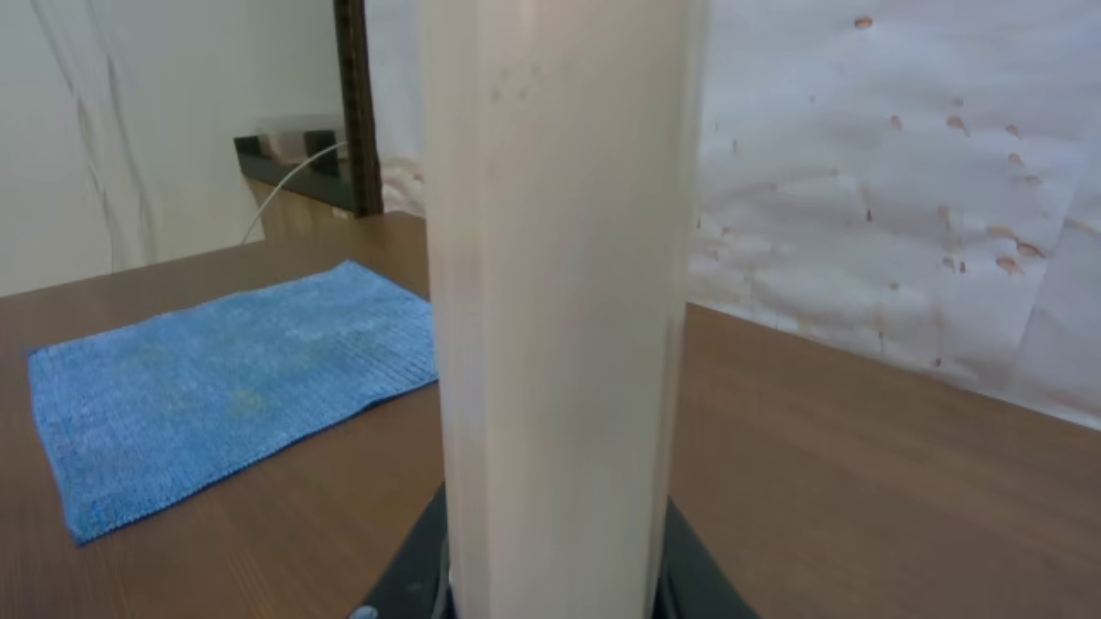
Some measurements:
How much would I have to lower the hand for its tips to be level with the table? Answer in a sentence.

The drop is 16.0 cm.

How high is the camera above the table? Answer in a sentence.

It's 23.0 cm up.

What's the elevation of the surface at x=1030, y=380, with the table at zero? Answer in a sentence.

It's 1.7 cm up.

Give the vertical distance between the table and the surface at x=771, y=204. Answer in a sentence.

Its height is 10.5 cm.

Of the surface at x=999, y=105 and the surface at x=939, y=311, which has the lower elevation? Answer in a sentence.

The surface at x=939, y=311 is lower.

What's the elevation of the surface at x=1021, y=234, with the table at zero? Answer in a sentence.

It's 11.2 cm up.

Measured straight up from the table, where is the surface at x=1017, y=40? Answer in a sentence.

It's 22.5 cm up.

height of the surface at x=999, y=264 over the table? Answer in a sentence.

Its height is 9.0 cm.

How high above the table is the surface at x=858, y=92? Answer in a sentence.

It's 19.4 cm up.

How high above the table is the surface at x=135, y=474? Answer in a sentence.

It's 0.0 cm up.

